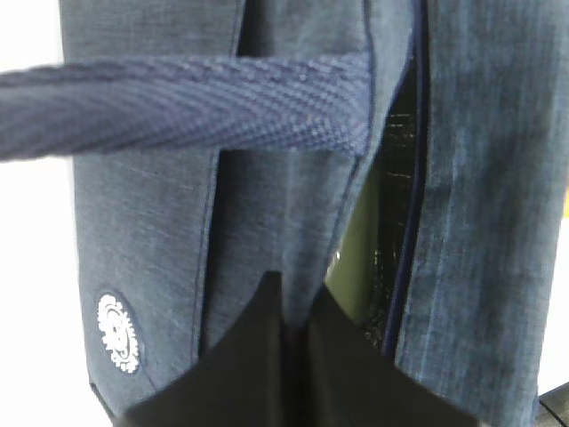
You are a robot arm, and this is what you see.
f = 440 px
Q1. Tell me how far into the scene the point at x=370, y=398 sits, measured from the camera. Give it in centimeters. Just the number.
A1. 6.3

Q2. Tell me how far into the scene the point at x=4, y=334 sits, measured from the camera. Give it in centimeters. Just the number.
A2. 30.1

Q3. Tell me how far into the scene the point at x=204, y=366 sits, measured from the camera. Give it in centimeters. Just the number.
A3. 7.3

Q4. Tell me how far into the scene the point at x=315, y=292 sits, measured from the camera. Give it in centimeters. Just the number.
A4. 10.3

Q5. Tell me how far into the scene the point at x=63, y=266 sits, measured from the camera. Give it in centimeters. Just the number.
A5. 30.4

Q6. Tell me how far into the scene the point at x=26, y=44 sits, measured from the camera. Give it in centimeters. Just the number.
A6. 27.7

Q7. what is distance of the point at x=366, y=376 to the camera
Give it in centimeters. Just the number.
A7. 7.1

